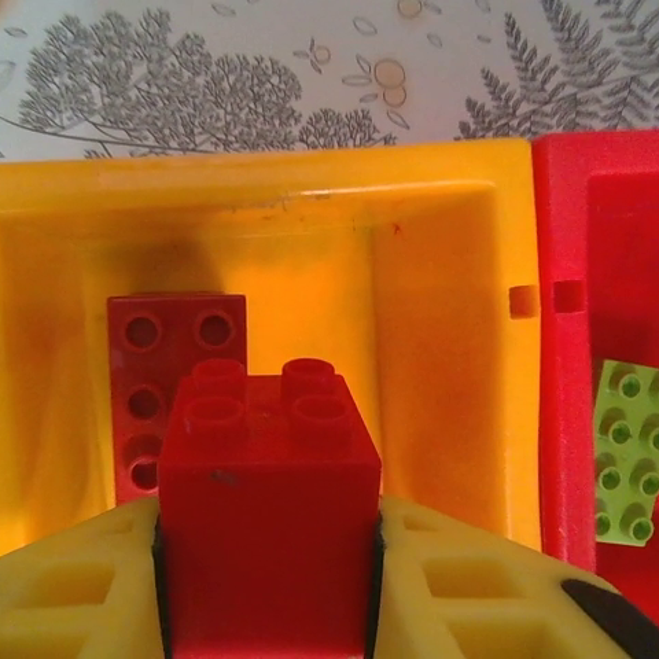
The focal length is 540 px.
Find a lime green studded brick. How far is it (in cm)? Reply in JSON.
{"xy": [637, 397], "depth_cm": 18.1}
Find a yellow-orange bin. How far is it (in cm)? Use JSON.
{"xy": [383, 264], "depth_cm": 17.5}
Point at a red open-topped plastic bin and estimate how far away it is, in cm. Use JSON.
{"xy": [613, 191], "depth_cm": 12.0}
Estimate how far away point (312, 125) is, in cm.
18.3
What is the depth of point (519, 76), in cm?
19.1
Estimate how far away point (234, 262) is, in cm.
18.0
